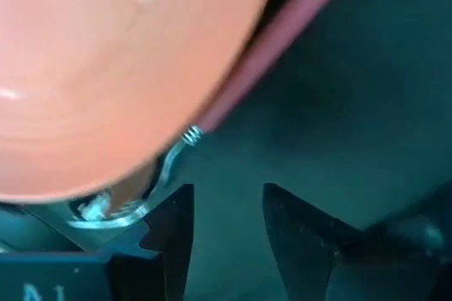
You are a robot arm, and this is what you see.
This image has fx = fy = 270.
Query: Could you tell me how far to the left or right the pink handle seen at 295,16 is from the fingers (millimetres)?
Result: 19 to the right
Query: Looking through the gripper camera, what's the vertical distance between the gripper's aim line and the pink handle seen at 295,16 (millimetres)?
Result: 67 up
